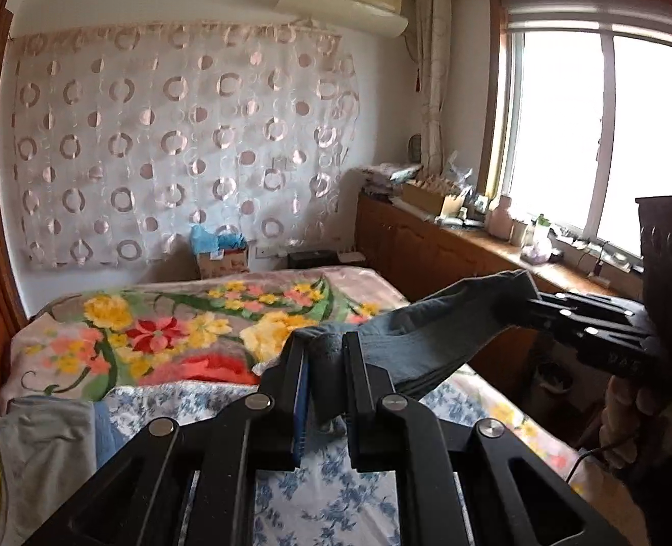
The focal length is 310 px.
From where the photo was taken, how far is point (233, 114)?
1.570m

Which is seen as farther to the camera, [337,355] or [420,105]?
[420,105]

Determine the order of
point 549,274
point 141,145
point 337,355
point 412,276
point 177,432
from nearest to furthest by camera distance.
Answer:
1. point 177,432
2. point 337,355
3. point 549,274
4. point 141,145
5. point 412,276

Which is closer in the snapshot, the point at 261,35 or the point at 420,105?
the point at 261,35

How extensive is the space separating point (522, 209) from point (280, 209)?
1.451m

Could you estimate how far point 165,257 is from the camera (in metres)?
1.706

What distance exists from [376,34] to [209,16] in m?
1.099

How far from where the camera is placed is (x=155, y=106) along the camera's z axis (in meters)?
1.334

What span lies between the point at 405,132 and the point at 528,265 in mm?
1391

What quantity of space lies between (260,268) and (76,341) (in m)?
1.364

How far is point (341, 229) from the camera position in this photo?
7.223ft

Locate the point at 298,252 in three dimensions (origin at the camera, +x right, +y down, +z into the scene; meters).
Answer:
(-0.255, -0.137, 2.107)

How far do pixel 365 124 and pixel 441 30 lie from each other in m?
0.875

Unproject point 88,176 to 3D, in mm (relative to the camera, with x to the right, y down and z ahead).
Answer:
(-1372, -531, 1295)

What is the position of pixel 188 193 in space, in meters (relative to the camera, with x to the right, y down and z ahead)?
(-0.849, -0.458, 1.644)

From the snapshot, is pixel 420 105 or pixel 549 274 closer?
pixel 549 274

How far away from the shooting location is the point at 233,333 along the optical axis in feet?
3.132

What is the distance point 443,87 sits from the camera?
5.658 feet

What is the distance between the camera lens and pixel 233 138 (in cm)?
163.4

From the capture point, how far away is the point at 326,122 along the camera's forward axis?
1.839 metres

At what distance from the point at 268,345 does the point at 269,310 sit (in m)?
0.208

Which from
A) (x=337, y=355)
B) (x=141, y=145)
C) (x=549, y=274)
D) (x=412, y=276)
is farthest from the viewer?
(x=412, y=276)

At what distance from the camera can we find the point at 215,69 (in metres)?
1.399
